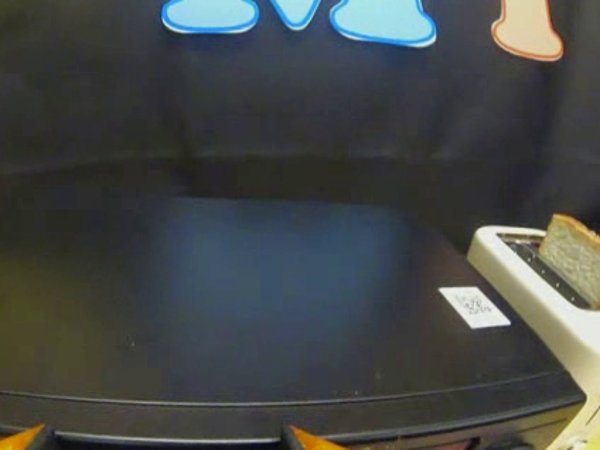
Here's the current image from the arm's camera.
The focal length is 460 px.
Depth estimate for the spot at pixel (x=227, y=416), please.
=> 13.8 cm
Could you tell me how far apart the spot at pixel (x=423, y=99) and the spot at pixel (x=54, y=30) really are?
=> 47.4 cm
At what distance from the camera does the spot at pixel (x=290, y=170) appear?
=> 57.1 cm
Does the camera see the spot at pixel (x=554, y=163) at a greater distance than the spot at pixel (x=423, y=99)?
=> yes
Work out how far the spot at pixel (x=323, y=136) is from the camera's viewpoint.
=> 56.8 cm
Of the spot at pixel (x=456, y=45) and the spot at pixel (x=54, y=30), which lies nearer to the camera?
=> the spot at pixel (x=54, y=30)
